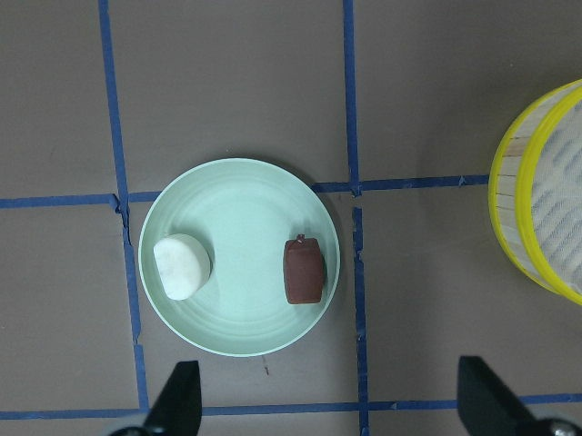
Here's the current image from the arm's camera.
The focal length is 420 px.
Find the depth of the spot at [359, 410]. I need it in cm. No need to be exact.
46
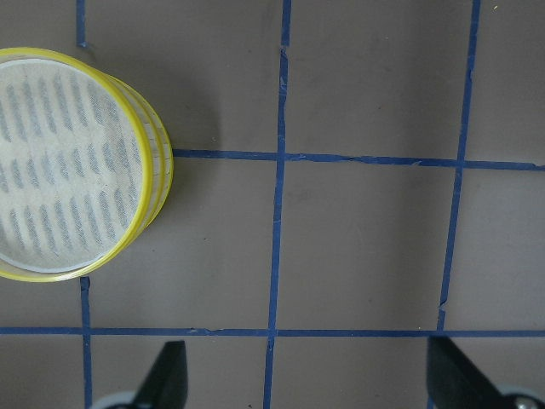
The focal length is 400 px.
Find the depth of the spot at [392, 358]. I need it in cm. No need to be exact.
56
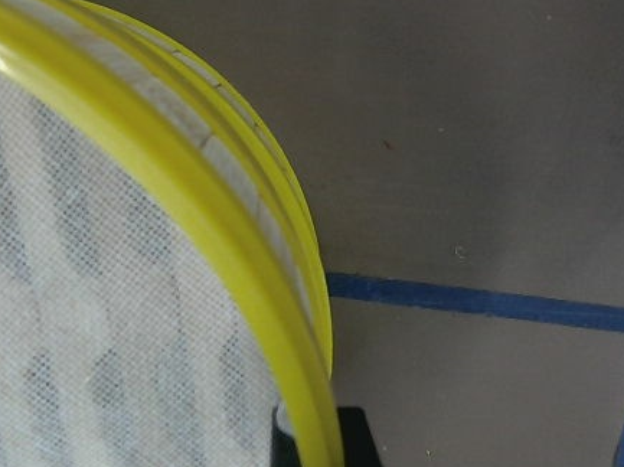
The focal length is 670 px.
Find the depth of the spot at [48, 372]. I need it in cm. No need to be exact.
15
